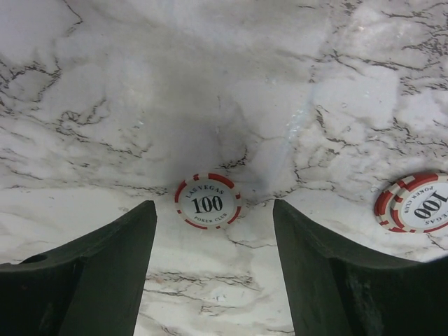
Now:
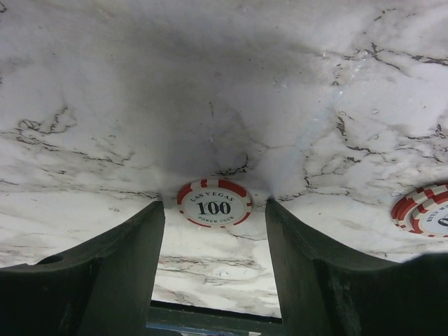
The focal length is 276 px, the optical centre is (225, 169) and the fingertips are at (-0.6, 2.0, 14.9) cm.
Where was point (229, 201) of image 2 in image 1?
[219, 194]
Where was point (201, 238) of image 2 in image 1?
[201, 245]
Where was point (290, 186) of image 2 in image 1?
[282, 180]
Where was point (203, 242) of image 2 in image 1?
[203, 251]
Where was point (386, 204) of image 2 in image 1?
[368, 201]
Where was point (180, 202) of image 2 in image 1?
[177, 200]
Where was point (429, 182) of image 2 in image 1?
[399, 176]
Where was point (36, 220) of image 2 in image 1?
[45, 224]
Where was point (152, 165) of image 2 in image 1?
[166, 157]
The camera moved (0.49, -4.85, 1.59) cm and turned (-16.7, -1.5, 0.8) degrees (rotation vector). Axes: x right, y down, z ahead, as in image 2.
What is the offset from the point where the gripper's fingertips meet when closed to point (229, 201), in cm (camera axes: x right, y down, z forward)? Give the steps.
Same point in image 1: (219, 194)
Lens distortion: small
With the camera's turn undone = (219, 194) rotated by (16.7, 1.5, -0.8) degrees = (226, 113)
Shift in y = 113 - 201 = -88 px
Pixels from centre = 113 - 169 = -56 px
Depth = (focal length * move down - pixels from centre * move ahead) / shift = (276 * (-4.85) - (-56) * 1.59) / (-88) = (-1338.6 - (-89.04)) / (-88) = -1249.56 / (-88) = 14.2 cm
Right of the camera = (x - centre x) * depth / focal length = (229 - 225) * 14.2 / 276 = 0.2 cm
Down from the camera = (y - centre y) * depth / focal length = (201 - 169) * 14.2 / 276 = 1.6 cm
Offset = (right, down, depth) - fingertips = (0.2, 1.6, 14.2) - (-0.6, 2.0, 14.9) = (0.8, -0.4, -0.7) cm
Would closing now pinch that exact spot? yes
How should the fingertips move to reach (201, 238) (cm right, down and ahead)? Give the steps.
Same point in image 1: (201, 245)
Lens distortion: small
With the camera's turn undone = (201, 245) rotated by (16.7, 1.5, -0.8) degrees = (210, 163)
Shift in y = 163 - 238 = -75 px
Pixels from centre = 163 - 169 = -6 px
Depth = (focal length * move down - pixels from centre * move ahead) / shift = (276 * (-4.85) - (-6) * 1.59) / (-75) = (-1338.6 - (-9.54)) / (-75) = -1329.06 / (-75) = 17.7 cm
Right of the camera = (x - centre x) * depth / focal length = (201 - 225) * 17.7 / 276 = -1.5 cm
Down from the camera = (y - centre y) * depth / focal length = (238 - 169) * 17.7 / 276 = 4.4 cm
Offset = (right, down, depth) - fingertips = (-1.5, 4.4, 17.7) - (-0.6, 2.0, 14.9) = (-0.9, 2.4, 2.8) cm
Would closing now pinch that exact spot? no
